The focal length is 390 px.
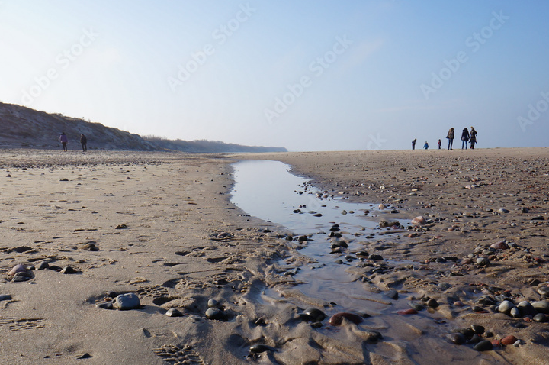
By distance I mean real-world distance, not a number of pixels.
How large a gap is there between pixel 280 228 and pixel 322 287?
9.77 feet

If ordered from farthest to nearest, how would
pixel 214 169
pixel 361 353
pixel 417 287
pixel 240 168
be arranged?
pixel 240 168
pixel 214 169
pixel 417 287
pixel 361 353

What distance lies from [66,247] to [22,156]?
2307cm

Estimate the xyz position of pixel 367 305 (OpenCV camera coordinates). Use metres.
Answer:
(0.96, 1.27, 3.99)

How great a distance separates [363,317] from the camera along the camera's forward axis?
3.67 metres

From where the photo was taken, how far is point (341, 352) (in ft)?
9.85

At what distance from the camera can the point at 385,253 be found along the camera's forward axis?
5720 mm

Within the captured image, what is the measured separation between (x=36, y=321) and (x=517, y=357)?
12.4ft

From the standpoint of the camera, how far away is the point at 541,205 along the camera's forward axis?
8.48 metres

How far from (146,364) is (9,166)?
18.2 m

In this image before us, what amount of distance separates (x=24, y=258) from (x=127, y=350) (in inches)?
105

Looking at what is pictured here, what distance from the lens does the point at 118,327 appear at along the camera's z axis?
9.78 feet

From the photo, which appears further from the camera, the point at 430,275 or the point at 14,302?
the point at 430,275

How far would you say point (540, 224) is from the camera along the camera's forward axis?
6.82 m

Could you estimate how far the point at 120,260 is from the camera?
15.3 ft

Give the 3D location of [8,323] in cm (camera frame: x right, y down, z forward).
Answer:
(-208, 110, 287)

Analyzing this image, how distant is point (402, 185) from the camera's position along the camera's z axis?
1315 cm

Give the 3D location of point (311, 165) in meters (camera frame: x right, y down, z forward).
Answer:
(2.53, -1.15, 27.05)

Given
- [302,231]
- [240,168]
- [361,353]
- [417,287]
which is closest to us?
[361,353]

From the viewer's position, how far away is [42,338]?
2.71 metres

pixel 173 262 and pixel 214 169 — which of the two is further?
pixel 214 169

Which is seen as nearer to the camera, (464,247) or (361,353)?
(361,353)

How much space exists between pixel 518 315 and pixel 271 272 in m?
2.59
